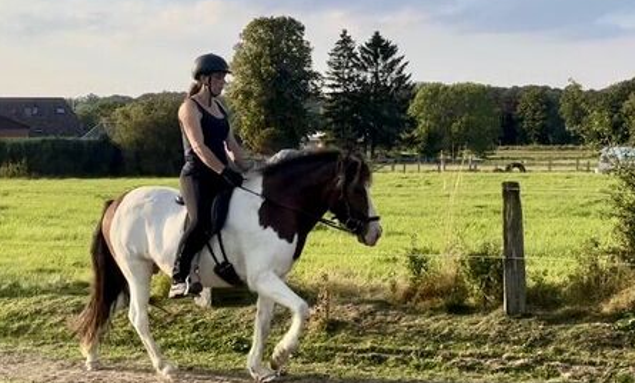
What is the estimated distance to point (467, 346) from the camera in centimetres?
884

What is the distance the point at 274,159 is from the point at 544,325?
3205 mm

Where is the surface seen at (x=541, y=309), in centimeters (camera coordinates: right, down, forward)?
(233, 122, 940)

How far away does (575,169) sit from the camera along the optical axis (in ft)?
170

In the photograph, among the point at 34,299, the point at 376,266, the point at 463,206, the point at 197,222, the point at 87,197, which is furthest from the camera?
the point at 87,197

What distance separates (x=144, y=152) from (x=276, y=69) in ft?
42.7

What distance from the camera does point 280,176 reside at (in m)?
8.06

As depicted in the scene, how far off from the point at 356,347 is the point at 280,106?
56.0m

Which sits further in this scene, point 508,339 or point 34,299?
point 34,299

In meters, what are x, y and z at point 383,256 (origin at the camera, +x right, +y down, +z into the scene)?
(1.08, 1.07, 15.02)

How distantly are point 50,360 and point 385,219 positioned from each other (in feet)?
48.9

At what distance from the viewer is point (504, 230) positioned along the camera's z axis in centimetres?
962

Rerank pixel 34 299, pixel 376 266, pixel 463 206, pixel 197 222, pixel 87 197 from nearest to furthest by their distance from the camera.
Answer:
pixel 197 222 < pixel 34 299 < pixel 376 266 < pixel 463 206 < pixel 87 197

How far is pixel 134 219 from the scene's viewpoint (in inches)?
337

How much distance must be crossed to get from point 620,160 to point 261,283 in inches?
163

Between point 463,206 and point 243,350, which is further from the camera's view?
point 463,206

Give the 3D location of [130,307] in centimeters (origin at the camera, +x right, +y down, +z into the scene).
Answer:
(-178, 111, 874)

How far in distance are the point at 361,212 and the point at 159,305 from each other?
11.0 feet

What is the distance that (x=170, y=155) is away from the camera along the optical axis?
191 feet

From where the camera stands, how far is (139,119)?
58143 mm

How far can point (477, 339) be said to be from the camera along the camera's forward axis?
895 centimetres

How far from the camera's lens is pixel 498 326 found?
29.8ft
